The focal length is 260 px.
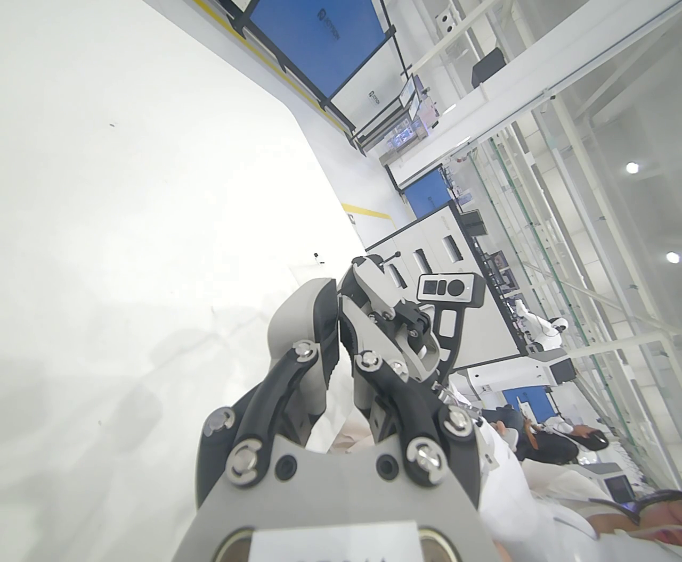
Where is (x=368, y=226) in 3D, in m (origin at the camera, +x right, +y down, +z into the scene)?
(0.322, -0.718, 2.444)

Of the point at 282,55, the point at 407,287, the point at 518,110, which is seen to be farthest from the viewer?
the point at 518,110

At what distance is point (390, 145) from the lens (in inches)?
154.72

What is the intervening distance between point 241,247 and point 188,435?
0.183 meters

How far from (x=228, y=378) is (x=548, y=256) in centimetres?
528.1

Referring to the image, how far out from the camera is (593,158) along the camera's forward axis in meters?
3.185

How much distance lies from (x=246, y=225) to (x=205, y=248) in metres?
0.071

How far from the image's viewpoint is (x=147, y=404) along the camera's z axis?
150 mm

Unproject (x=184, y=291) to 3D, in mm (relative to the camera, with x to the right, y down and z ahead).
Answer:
(-126, -4, 197)

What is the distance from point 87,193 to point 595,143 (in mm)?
5028

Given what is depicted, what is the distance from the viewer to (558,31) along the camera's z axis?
2280 millimetres

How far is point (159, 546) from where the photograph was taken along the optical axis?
0.127 m

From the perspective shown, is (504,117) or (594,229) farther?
(594,229)

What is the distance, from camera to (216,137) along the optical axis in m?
0.309

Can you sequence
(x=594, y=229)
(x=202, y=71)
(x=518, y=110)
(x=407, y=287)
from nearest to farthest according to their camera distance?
(x=202, y=71) < (x=407, y=287) < (x=518, y=110) < (x=594, y=229)

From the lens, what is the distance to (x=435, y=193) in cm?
421.5

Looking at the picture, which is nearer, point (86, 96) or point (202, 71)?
point (86, 96)

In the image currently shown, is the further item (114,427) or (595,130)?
(595,130)

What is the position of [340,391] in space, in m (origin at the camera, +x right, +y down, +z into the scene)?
(0.004, 0.117, 0.298)

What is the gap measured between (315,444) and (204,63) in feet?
1.752

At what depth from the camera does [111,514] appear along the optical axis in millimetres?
119

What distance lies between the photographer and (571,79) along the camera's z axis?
8.099 feet

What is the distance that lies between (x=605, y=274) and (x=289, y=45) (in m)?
4.936
